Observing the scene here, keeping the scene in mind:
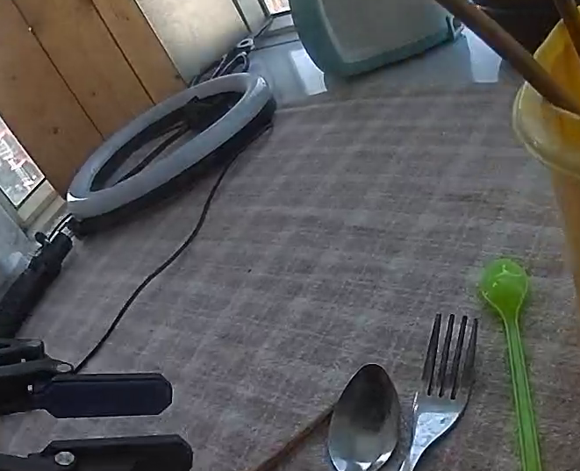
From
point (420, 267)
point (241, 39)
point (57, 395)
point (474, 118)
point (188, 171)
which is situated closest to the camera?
point (57, 395)

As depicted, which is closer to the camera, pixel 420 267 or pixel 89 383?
pixel 89 383

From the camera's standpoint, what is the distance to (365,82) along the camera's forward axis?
53.0 centimetres

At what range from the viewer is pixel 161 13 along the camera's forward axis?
2.362ft

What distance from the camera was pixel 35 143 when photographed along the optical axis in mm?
606

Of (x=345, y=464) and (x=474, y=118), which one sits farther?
(x=474, y=118)

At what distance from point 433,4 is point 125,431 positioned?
1.594 feet

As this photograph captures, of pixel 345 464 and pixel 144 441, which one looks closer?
pixel 144 441

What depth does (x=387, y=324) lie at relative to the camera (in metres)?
0.27

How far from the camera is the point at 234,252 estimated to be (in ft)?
1.27

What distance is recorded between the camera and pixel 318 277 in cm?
32.6

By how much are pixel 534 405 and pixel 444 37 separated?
450 mm

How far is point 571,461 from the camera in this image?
0.17 metres

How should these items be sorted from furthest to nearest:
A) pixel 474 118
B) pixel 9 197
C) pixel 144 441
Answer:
pixel 9 197 > pixel 474 118 > pixel 144 441

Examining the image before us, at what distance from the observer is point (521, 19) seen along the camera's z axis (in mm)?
399

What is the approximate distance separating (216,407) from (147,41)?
0.59 m

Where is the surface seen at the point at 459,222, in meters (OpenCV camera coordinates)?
(0.099, -0.010, 0.310)

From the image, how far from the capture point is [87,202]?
1.716 feet

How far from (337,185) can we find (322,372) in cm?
16.8

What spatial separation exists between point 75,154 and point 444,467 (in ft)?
1.97

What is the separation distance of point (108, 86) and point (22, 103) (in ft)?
0.41

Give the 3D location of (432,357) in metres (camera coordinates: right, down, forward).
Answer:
(0.066, 0.057, 0.241)

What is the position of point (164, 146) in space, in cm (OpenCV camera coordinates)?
(-14.3, -10.5, 59.7)
